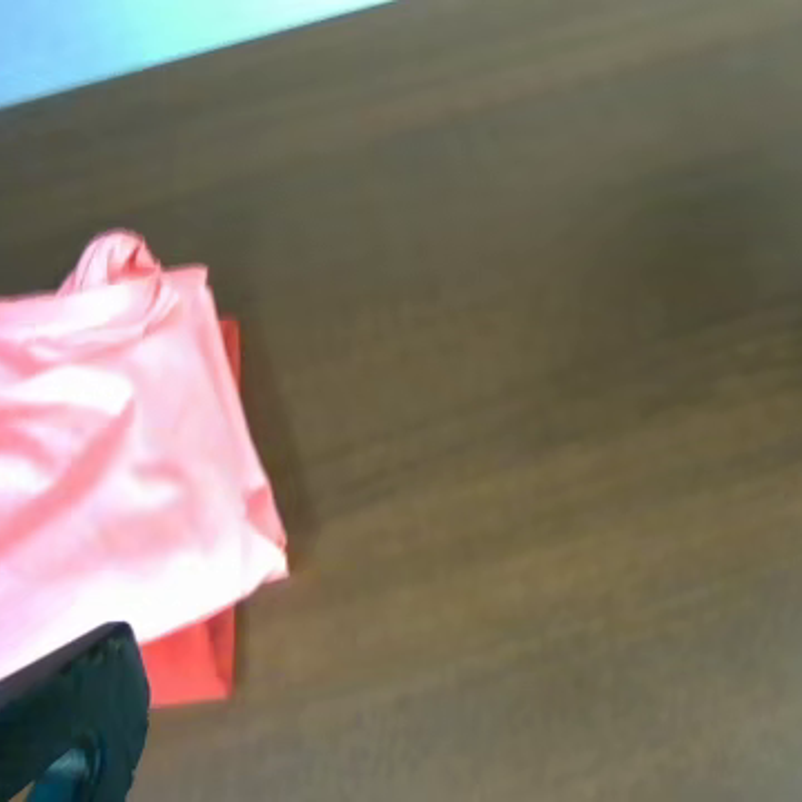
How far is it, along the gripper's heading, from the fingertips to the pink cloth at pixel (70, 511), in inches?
About 8.0 in.
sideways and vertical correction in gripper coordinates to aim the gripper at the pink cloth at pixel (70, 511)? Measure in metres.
0.198 m to the left / 0.118 m down.
